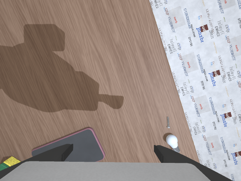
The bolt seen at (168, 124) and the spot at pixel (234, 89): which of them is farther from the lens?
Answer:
the spot at pixel (234, 89)
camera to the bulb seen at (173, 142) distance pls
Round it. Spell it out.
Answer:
twenty-four centimetres
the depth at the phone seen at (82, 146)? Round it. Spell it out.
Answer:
twenty-seven centimetres
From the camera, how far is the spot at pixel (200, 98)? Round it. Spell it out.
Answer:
one hundred twelve centimetres
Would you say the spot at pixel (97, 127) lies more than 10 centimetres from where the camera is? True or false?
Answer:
true
